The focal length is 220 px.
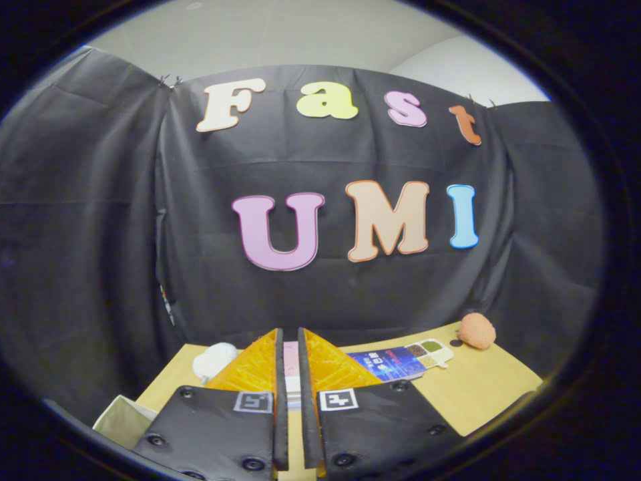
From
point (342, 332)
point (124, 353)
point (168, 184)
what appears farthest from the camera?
point (342, 332)

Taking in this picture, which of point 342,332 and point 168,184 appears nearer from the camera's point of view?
point 168,184

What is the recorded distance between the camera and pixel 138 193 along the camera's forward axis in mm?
598

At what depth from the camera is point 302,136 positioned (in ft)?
2.52

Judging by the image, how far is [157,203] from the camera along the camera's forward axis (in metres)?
0.70

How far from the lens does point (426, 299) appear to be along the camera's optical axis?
90.6cm

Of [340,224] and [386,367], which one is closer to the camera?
[386,367]

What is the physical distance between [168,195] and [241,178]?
0.32 meters

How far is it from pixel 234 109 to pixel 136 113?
433 millimetres

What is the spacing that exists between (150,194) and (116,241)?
0.917 ft

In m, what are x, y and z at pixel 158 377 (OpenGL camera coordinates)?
(-0.503, -0.512, -0.418)

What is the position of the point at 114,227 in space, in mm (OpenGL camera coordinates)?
(-670, 61, -482)

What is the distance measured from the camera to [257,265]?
2.660ft

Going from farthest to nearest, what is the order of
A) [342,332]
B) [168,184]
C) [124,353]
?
[342,332], [168,184], [124,353]

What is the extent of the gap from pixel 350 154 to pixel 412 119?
41.1cm

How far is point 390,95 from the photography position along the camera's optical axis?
2.548ft

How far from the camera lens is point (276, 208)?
0.79 meters

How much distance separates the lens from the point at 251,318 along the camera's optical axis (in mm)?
827

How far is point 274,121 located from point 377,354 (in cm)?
104.9

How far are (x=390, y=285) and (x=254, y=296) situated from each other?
56.6 cm

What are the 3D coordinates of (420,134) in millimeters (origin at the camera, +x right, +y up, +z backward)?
(472, 550, -815)

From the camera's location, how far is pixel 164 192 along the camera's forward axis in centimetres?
71.2
